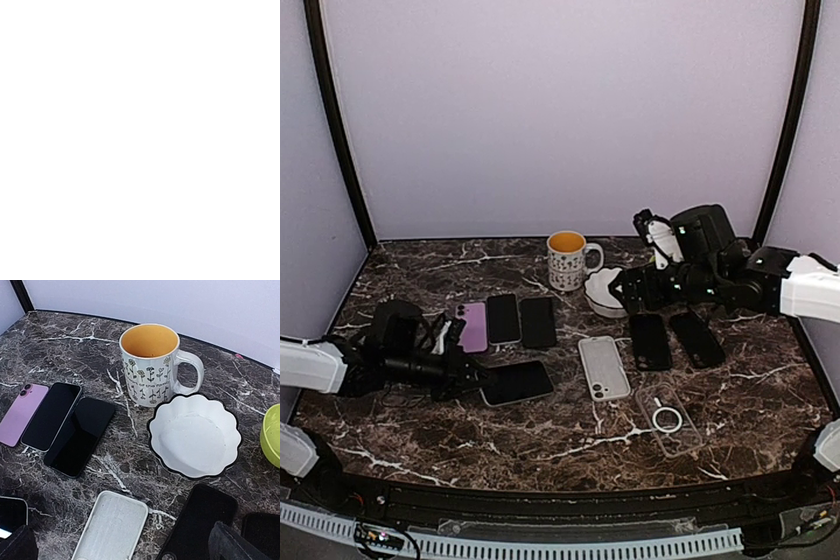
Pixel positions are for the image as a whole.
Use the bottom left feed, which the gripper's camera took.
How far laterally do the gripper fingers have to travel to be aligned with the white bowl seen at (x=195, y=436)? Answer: Looks like 11.3cm to the right.
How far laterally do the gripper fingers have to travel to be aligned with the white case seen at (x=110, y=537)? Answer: Looks like 1.8cm to the left.
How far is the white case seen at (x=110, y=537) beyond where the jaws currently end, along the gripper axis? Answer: 12.2cm more.
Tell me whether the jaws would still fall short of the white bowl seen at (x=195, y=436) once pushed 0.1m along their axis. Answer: yes
